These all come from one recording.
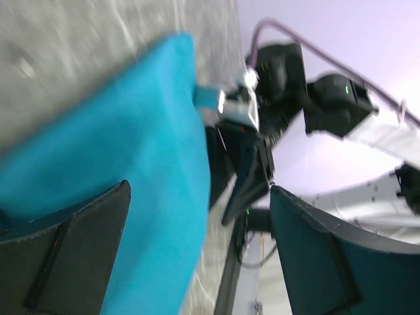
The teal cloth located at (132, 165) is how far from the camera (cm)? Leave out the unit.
17
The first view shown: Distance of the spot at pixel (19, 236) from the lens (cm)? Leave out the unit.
7
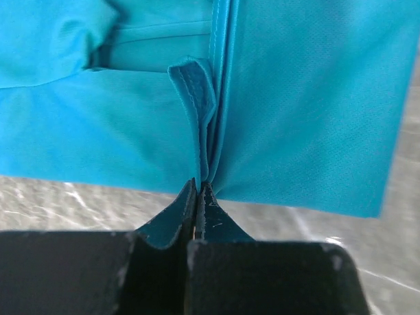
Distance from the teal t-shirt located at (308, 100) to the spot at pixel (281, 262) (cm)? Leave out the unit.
16
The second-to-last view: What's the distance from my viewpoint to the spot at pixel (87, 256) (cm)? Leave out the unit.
10
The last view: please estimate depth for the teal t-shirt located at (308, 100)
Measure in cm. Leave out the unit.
17
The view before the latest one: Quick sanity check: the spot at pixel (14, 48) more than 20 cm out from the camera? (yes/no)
No
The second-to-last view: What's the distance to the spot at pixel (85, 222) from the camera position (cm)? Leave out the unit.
10
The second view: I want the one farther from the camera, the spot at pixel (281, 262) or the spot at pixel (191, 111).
spot at pixel (191, 111)
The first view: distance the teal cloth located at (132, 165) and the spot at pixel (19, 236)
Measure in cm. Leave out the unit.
10
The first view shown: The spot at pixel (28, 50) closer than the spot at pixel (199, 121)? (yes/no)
Yes
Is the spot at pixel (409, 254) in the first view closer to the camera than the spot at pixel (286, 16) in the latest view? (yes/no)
Yes
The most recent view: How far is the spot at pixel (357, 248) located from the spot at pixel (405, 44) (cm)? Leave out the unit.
14
